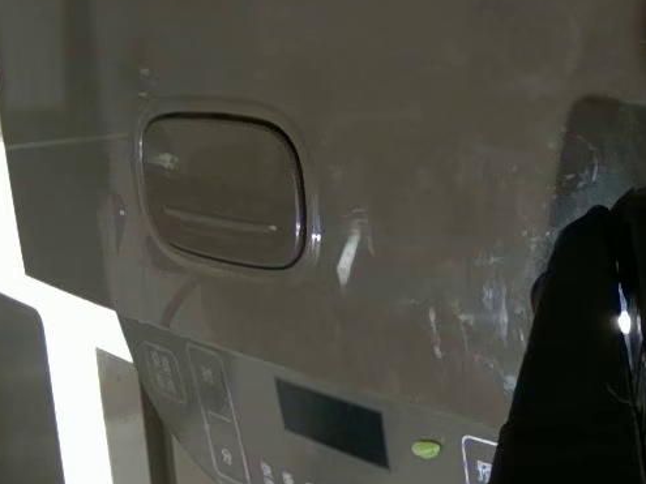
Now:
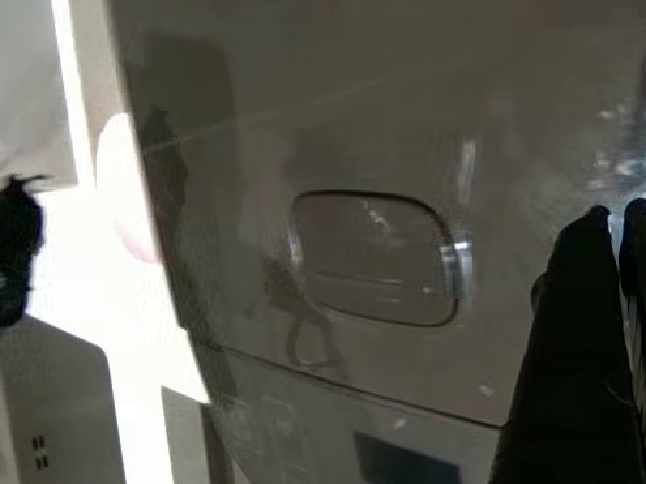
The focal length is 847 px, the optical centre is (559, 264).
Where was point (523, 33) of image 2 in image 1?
out of view
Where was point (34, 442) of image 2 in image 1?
out of view
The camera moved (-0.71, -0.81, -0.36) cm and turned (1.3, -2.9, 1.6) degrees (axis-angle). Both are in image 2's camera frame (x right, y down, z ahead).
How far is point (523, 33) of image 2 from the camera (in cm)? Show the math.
Same point in image 1: out of view, so can't triangulate
Estimated depth ≈ 15.5 cm
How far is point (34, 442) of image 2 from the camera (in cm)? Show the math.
Same point in image 1: out of view, so can't triangulate
Estimated depth ≈ 125.1 cm
